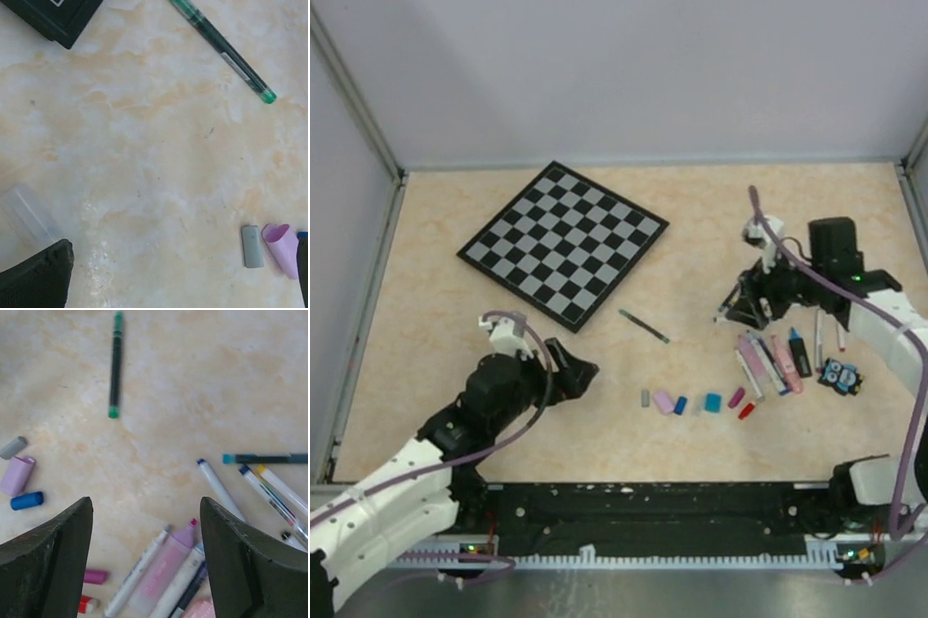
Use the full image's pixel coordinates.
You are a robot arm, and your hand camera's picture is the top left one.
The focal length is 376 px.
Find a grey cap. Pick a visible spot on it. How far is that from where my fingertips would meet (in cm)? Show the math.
Where the fingertips would meet: at (187, 247), depth ≈ 14.9 cm
Grey cap: at (252, 247), depth ≈ 27.3 cm
Forward = object depth - fingertip depth = 27.3 - 14.9 = 12.4 cm
Right of the fingertips ≈ 4.8 cm
Down from the fingertips ≈ 1.6 cm
Distance = √(forward² + right² + down²) = √(12.4² + 4.8² + 1.6²) = 13.4 cm
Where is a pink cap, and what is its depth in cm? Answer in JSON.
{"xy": [282, 248], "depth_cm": 28.0}
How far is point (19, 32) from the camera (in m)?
0.193
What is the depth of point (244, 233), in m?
0.275
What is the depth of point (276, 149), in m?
0.309
